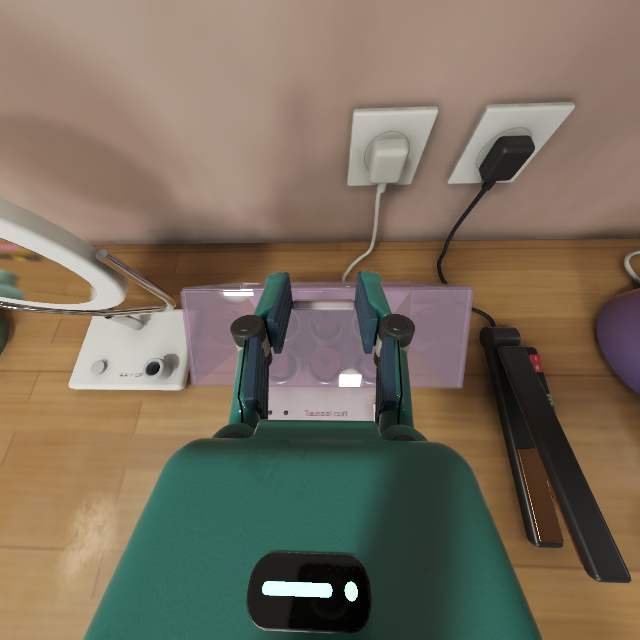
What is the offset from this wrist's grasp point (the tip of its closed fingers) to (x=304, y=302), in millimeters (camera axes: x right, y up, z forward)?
(-11, 0, 9)

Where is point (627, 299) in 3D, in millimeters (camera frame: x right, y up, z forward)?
(436, 29, 331)

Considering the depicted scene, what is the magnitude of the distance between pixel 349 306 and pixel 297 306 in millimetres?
32

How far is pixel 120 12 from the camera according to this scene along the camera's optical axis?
0.179 meters

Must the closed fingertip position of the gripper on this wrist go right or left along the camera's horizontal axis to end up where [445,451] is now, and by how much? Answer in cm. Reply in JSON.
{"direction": "right", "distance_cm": 2.6}

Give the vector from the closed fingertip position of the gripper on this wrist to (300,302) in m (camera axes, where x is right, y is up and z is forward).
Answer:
(-0.014, 0.000, 0.009)

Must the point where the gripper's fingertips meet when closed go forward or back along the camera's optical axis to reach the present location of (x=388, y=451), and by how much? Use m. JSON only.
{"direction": "back", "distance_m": 0.084}

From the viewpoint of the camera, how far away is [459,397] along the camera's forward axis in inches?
12.92

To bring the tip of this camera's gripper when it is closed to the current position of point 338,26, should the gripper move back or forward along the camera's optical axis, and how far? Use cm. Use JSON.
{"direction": "forward", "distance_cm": 4.8}

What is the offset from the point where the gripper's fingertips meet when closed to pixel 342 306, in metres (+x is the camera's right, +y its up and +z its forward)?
(0.012, -0.002, 0.008)

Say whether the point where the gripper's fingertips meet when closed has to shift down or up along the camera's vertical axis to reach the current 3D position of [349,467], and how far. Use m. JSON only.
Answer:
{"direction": "down", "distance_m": 0.041}

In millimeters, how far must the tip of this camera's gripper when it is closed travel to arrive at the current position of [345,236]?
315

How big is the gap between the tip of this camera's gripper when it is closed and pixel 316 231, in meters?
0.304

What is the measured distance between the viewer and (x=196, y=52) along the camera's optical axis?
0.652 ft

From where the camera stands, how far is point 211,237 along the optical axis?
0.422 m

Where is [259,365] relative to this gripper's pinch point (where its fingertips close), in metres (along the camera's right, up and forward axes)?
(-0.025, -0.028, -0.046)

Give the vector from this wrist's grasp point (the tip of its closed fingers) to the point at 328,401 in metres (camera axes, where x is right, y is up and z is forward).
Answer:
(0.009, -0.113, 0.158)

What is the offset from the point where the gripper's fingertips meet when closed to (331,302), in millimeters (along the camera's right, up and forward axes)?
(5, 0, 8)
